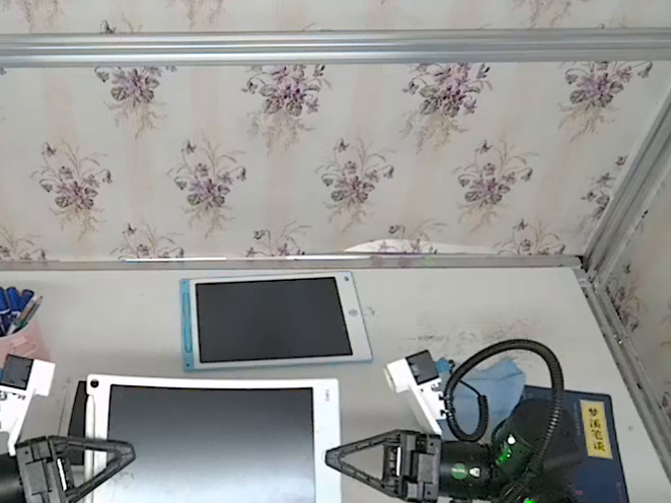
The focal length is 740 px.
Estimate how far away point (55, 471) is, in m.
0.65
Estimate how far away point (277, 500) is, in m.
0.73
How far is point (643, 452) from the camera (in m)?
1.02
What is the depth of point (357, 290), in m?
1.21
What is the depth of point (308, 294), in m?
1.20
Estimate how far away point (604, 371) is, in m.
1.11
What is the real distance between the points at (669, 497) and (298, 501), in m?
0.57
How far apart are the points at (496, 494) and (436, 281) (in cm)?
57.5
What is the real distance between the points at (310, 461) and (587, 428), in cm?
50.2
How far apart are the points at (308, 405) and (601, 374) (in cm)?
59.8
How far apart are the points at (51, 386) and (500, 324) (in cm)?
76.6
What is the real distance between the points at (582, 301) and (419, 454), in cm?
62.7
